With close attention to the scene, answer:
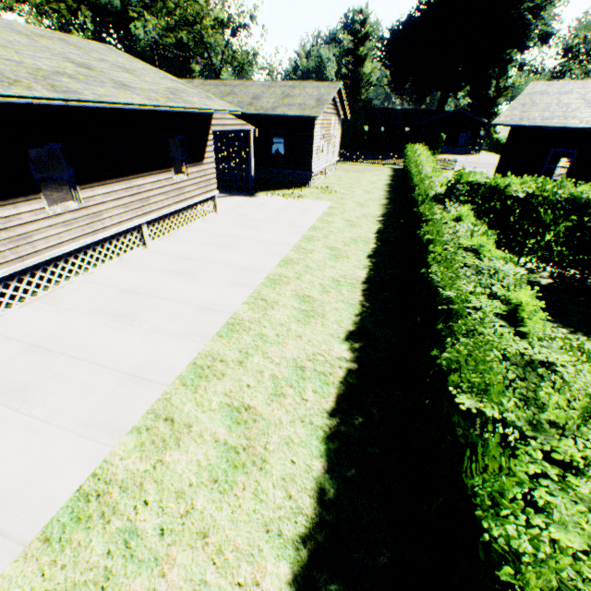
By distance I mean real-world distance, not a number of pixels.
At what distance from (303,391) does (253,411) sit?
3.20 feet

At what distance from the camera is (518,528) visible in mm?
1943

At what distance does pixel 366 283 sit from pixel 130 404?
6876 millimetres

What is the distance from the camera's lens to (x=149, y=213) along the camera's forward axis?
35.0 feet

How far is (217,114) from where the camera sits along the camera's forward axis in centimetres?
1348

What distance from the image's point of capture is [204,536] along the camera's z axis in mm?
3549

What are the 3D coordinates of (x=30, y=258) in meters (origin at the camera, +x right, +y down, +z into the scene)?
(-6.53, -0.92, 7.27)

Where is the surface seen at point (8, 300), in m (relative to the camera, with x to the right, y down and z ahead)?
(-6.88, 0.12, 7.09)

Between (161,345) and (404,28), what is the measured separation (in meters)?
71.4

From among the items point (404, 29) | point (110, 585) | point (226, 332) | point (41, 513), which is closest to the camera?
point (110, 585)

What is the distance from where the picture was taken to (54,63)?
7938 millimetres

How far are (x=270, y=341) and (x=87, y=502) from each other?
154 inches

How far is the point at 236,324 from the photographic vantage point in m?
7.16

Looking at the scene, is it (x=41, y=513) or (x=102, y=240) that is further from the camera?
(x=102, y=240)

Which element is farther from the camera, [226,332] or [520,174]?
[520,174]

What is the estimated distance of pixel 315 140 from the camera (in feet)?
66.9

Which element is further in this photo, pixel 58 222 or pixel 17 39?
pixel 17 39

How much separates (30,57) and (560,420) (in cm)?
1249

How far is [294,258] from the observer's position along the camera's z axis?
10.7m

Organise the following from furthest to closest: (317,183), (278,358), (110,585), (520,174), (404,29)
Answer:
1. (404,29)
2. (317,183)
3. (520,174)
4. (278,358)
5. (110,585)

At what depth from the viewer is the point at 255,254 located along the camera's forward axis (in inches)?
426

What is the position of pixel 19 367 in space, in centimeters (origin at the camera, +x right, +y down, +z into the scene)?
(-533, 138, 571)

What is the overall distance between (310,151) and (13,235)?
697 inches
